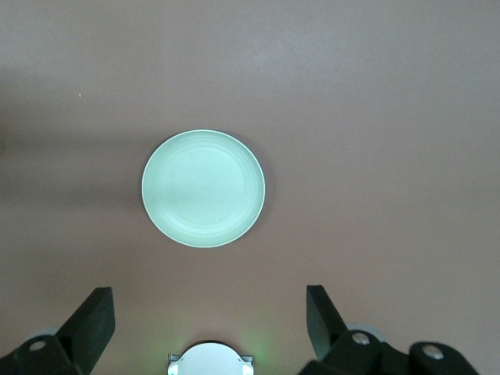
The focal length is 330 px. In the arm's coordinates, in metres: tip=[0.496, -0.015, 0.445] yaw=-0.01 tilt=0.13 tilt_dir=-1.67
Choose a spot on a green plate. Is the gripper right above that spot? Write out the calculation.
Green plate: pixel (204, 189)
Where the gripper would land: (226, 148)
Error right in the picture ≈ -0.040 m
Error up in the picture ≈ -0.077 m
Picture right, in the arm's axes = (cos(yaw), sin(yaw)) = (cos(-0.01), sin(-0.01)) = (1.000, -0.010)
Picture up, in the arm's axes = (-sin(yaw), cos(yaw)) = (0.010, 1.000)
Move = error right × picture right + error up × picture up = -0.040 × (1.000, -0.010) + (-0.077) × (0.010, 1.000) = (-0.041, -0.077) m
New position = tip + move = (0.496, -0.015) + (-0.041, -0.077) = (0.455, -0.092) m
Distance to move = √((-0.041)² + (-0.077)²) = 0.087 m
Lined up (within 0.02 m)? 0.087 ≥ 0.02, so no
